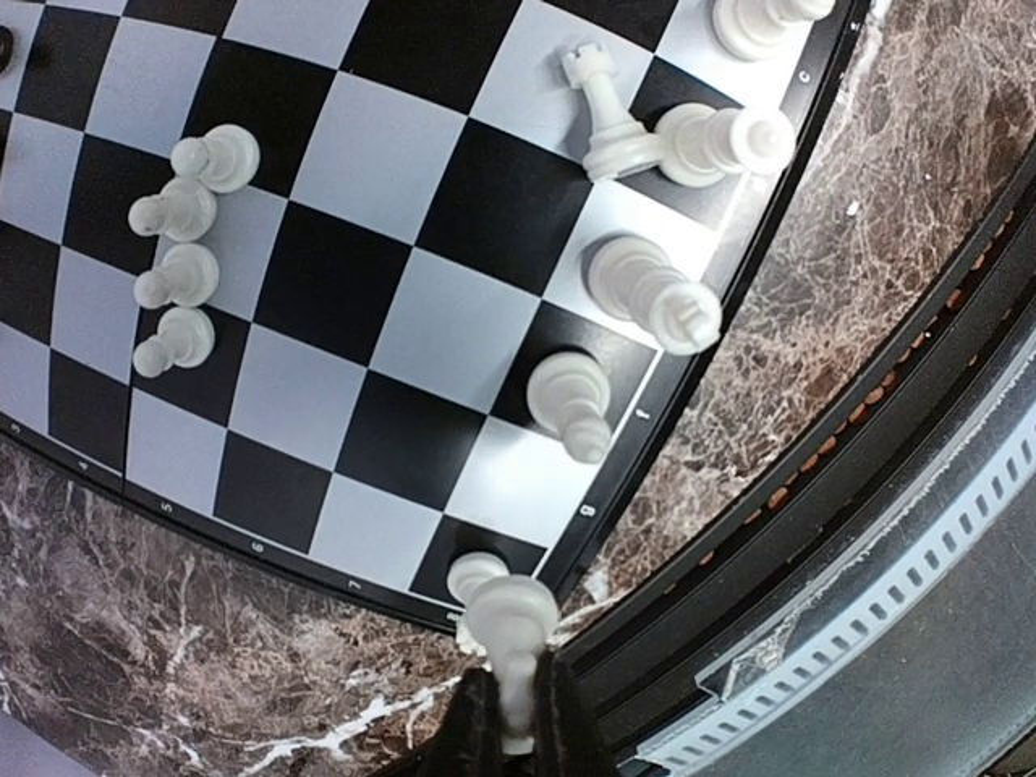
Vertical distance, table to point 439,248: 18 mm
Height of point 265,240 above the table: 19 mm
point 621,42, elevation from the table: 18 mm
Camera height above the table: 143 mm
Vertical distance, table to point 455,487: 17 mm
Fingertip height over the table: 76 mm
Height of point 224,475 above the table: 18 mm
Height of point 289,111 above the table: 19 mm
